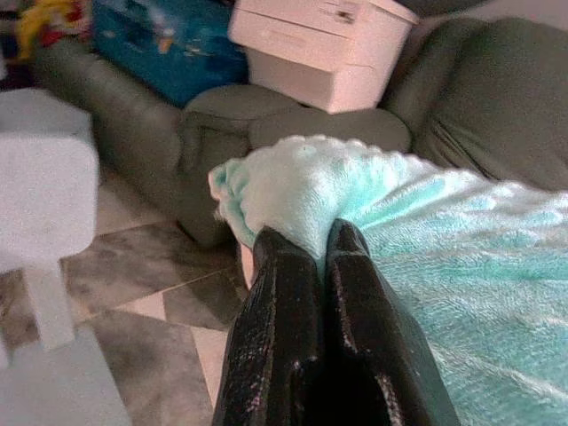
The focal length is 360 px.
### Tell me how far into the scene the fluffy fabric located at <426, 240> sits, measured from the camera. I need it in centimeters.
It's about 11.9 cm away.

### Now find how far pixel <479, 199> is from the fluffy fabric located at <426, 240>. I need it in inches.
About 1.7 in, straight-line.

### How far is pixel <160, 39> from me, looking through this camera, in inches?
Estimated at 40.1 in.

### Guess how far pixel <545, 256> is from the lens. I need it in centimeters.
Estimated at 11.8 cm.

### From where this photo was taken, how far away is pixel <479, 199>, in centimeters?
About 14.5 cm from the camera.

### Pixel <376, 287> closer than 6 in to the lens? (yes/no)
Yes.

